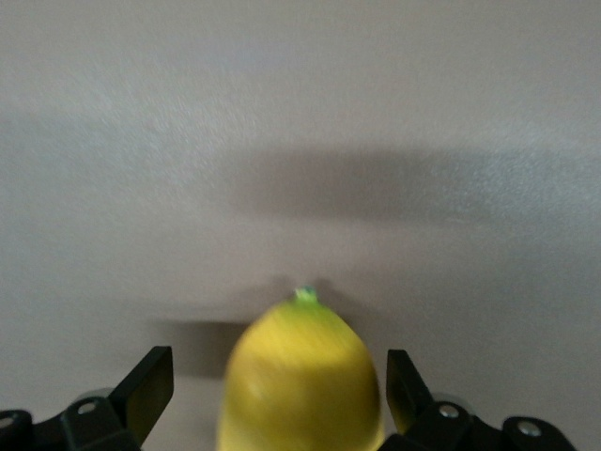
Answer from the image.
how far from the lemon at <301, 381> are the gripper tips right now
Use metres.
About 0.042 metres
